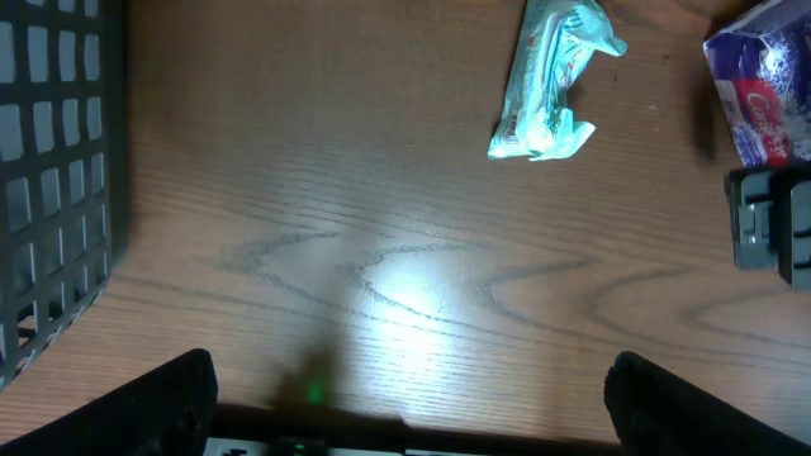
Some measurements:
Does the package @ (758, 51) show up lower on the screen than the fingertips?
No.
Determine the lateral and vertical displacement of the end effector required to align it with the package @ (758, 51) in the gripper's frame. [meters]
Right by 0.217 meters; up by 0.060 meters.
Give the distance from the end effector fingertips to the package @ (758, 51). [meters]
0.305 meters.
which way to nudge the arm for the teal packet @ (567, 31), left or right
Right.
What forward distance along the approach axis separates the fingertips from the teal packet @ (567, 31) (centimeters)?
20.3 centimeters.
